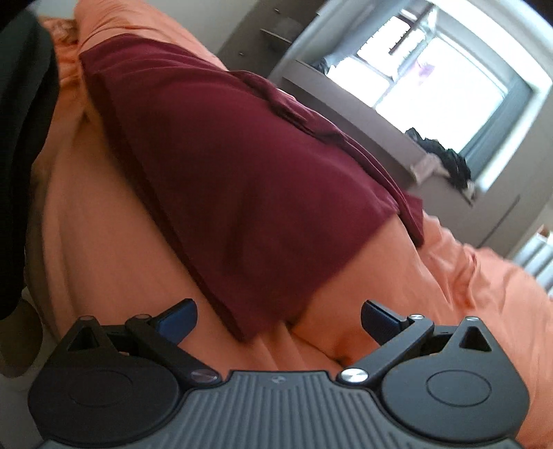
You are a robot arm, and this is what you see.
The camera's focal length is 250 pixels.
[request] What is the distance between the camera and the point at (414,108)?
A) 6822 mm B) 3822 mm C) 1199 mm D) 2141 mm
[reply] D) 2141 mm
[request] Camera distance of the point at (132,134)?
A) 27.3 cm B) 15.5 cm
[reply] B) 15.5 cm
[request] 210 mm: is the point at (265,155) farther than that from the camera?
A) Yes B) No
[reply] B) No
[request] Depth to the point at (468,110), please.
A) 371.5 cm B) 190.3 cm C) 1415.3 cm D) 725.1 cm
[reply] B) 190.3 cm
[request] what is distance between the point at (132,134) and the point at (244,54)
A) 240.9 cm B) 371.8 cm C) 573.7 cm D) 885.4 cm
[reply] A) 240.9 cm
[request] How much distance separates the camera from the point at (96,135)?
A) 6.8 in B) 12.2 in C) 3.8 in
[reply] A) 6.8 in
